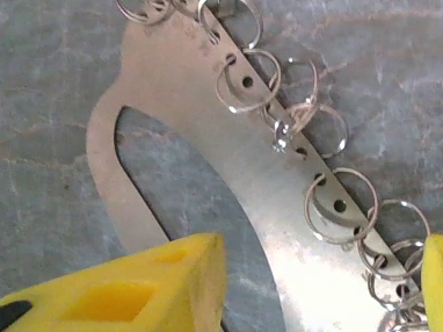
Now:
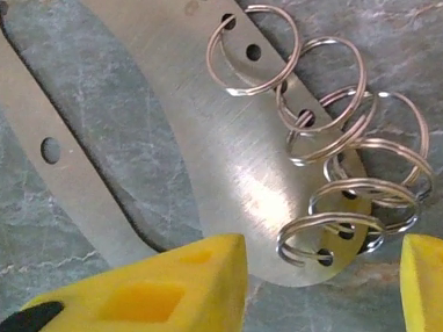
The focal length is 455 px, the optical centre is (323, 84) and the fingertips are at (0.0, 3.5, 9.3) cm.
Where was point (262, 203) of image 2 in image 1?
[342, 324]
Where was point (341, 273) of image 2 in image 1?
out of view
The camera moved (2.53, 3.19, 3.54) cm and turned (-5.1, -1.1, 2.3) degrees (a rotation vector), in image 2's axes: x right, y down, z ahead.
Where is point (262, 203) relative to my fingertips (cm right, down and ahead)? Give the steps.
In image 1: (342, 324)
Lens distortion: small
Corrected for the turn = (342, 324) rotated by (5.1, 1.1, -2.3) degrees = (358, 274)
Disparity in x = 358 - 262 = 96 px
Pixels from centre = 358 - 323 = 35 px
Depth = (focal length * move right - pixels from centre * move ahead) / disparity = (455 * 2.53 - 35 * 3.54) / 96 = (1151.15 - 123.9) / 96 = 1027.25 / 96 = 10.7 cm
Right of the camera = (x - centre x) * depth / focal length = (262 - 323) * 10.7 / 455 = -1.4 cm
Down from the camera = (y - centre y) * depth / focal length = (203 - 84) * 10.7 / 455 = 2.8 cm
From the fingertips = (right, down, depth) - fingertips = (-1.4, 2.8, 10.7) - (0.0, 3.5, 9.3) = (-1.4, -0.7, 1.4) cm
Is that point where the fingertips would close? no
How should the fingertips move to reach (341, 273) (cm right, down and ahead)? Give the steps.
In image 1: out of view, so can't triangulate
Depth ≈ 10.5 cm
Right of the camera = (x - centre x) * depth / focal length = (341 - 323) * 10.5 / 455 = 0.4 cm
Down from the camera = (y - centre y) * depth / focal length = (273 - 84) * 10.5 / 455 = 4.4 cm
From the fingertips = (right, down, depth) - fingertips = (0.4, 4.4, 10.5) - (0.0, 3.5, 9.3) = (0.4, 0.9, 1.2) cm
Is that point where the fingertips would close? maybe
